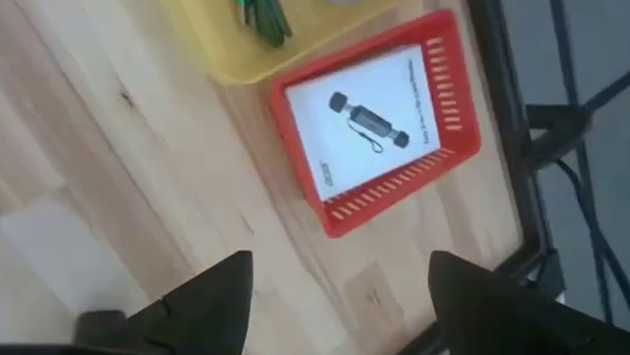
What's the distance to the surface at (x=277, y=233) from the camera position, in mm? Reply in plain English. The estimated depth of the surface at (x=277, y=233) from the camera is 316 mm.
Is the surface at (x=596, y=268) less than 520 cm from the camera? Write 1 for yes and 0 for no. 1
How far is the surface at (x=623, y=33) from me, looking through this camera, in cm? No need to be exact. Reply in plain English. In camera coordinates, the surface at (x=623, y=33) has a depth of 196 cm.
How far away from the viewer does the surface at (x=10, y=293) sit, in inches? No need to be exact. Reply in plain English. From the lens, the surface at (x=10, y=293) is about 9 in away.
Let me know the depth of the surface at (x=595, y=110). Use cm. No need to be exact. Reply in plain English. The camera is separated from the surface at (x=595, y=110) by 195 cm.
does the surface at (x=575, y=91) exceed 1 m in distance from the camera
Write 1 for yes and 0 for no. 1
